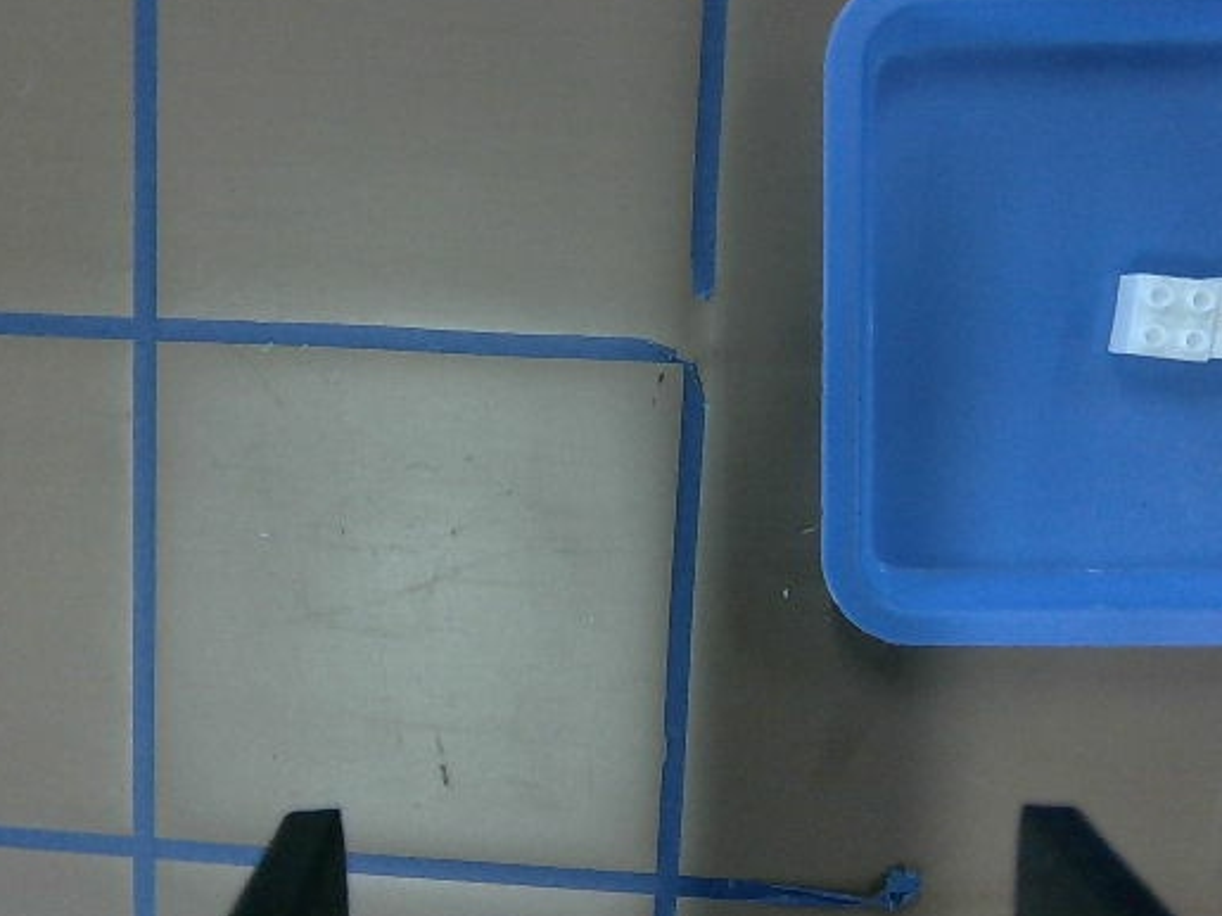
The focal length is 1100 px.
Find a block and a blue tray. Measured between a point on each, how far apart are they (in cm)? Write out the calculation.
Block: pixel (1168, 314), depth ≈ 43.7 cm
Blue tray: pixel (1052, 129), depth ≈ 45.0 cm
Gap across the image ≈ 8.7 cm
Depth gap = 45.0 - 43.7 = 1.3 cm
Straight-line distance = √(gap across the image² + depth gap²) = √(8.7² + 1.3²) = 8.8 cm
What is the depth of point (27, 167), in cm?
47.9
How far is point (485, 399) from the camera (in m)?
0.478
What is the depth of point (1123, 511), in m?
0.466
